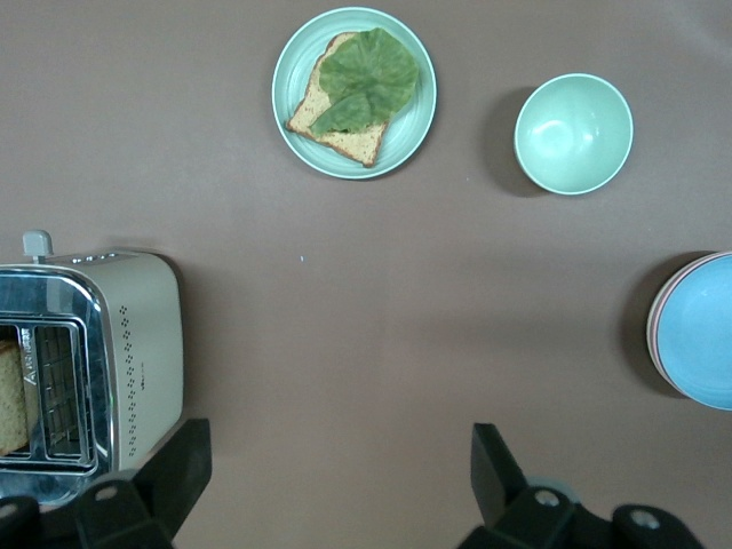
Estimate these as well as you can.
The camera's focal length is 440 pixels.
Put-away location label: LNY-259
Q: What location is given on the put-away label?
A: The put-away location is LNY-259.
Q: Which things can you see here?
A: There is a toaster with bread in it, a plate holding bread and a green leaf, a bowl, a stack of round dishes, and two black gripper fingers.
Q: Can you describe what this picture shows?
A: A view from above of a plain greyish-brown surface with a toaster, some food on a plate and a few other dishes, with a black gripper reaching in from the bottom edge.
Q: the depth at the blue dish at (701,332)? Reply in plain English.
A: From where the picture was taken, the blue dish at (701,332) is about 561 millimeters away.
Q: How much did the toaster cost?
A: Can't tell from the photo.
